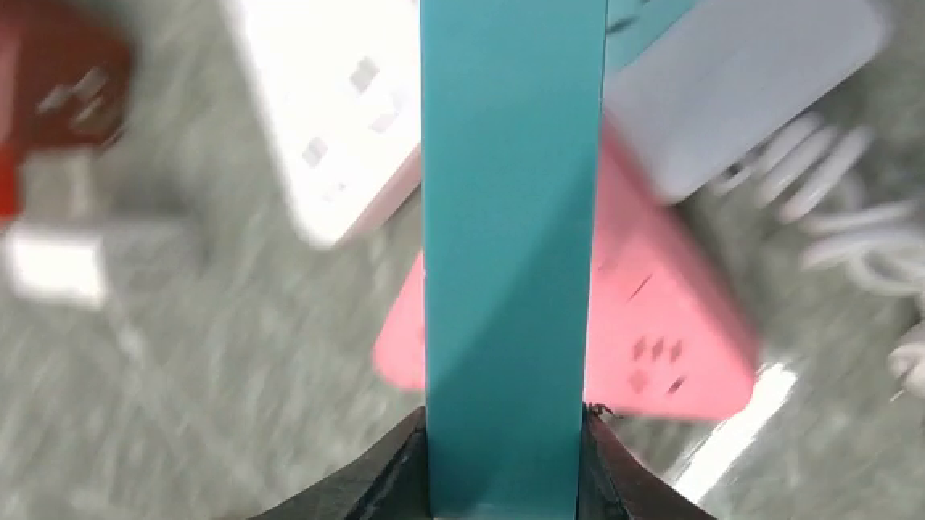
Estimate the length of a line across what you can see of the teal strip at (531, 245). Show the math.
Physical size ~ 3.0 cm
Edges: (425, 245), (589, 245)
Size in pixels = 589 - 425 = 164 px
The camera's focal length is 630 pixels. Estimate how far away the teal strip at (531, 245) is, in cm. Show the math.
Distance = focal length * physical size / size in pixels = 630 * 3.0 / 164 = 11.5 cm
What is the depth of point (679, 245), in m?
0.21
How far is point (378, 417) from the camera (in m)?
0.32
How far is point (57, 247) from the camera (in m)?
0.28
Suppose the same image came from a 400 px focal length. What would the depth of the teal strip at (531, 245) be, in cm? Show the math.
Distance = focal length * physical size / size in pixels = 400 * 3.0 / 164 = 7.3 cm
